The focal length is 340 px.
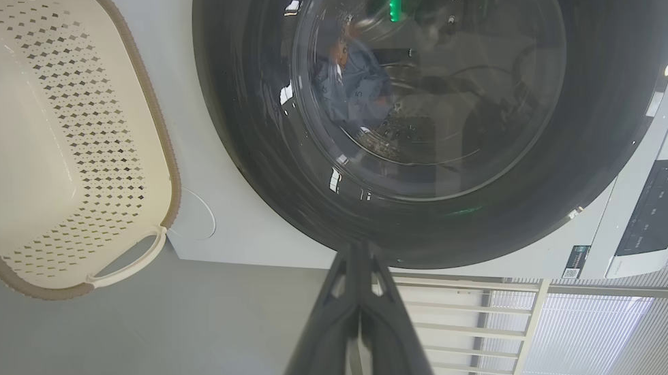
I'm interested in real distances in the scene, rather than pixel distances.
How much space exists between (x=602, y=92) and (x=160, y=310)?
2.338 ft

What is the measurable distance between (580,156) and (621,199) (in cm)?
10.3

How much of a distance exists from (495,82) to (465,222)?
6.65 inches

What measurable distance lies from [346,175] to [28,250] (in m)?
0.358

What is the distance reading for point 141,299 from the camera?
563 millimetres

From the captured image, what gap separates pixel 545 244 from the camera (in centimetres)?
41.8

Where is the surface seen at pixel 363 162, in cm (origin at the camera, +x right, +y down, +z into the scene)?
(4.1, -3.1, 44.3)

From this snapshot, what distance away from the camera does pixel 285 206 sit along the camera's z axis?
0.426m

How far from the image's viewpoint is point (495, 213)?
15.20 inches

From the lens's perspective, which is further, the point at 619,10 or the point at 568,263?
the point at 568,263

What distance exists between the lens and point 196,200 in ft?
1.703

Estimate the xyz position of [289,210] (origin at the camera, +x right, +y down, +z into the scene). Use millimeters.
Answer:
(-55, 31, 429)

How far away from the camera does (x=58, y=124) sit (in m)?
0.432

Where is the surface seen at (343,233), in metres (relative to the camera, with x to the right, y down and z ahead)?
(0.013, 0.061, 0.432)

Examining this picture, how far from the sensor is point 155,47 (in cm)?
40.8

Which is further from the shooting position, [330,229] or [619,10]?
[330,229]

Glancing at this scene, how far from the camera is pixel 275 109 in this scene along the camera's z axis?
388 mm

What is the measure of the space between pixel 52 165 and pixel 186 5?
261 mm

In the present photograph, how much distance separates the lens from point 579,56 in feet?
1.009

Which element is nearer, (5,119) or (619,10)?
(619,10)

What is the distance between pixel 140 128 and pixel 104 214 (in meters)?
0.117
